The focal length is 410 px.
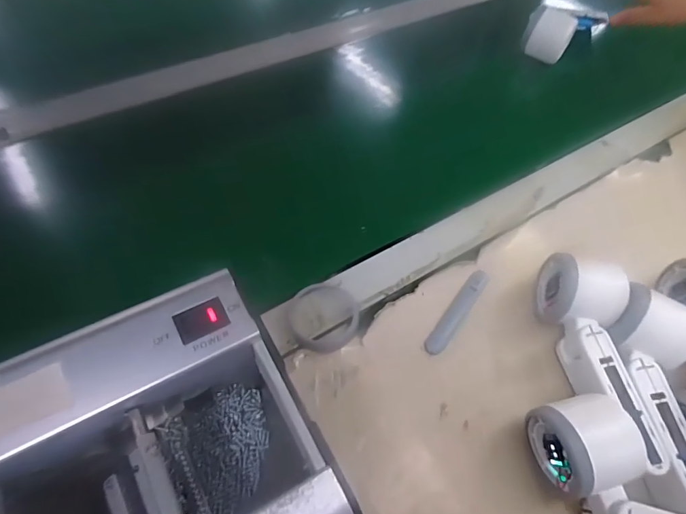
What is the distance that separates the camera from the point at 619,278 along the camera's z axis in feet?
1.048

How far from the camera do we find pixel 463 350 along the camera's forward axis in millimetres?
336

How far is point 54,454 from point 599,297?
361 millimetres

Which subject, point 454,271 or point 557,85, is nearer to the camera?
point 454,271

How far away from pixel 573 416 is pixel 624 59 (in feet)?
1.673

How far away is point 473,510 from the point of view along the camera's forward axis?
276 mm

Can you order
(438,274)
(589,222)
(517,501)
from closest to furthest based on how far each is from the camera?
(517,501) → (438,274) → (589,222)

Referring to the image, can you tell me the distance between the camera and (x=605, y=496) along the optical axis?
25.5 cm

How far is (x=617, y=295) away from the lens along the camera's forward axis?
1.042 ft

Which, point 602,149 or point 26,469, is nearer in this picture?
point 26,469

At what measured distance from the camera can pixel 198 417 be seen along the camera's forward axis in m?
0.236

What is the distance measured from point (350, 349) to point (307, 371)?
0.038m

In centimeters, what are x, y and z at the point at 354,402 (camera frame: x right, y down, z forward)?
(0.9, 11.1, 30.9)

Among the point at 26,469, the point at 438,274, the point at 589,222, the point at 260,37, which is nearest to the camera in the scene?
the point at 26,469

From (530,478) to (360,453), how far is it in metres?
0.123

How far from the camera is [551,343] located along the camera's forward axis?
34.0 cm

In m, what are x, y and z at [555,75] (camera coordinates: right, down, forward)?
(0.294, -0.251, 0.570)

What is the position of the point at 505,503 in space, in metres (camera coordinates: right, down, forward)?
(0.113, 0.172, 0.279)

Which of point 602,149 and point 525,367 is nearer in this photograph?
point 525,367

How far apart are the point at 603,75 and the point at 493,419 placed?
50.8cm

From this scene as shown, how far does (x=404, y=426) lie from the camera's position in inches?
11.91

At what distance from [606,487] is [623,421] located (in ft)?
0.142

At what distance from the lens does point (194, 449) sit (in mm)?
229
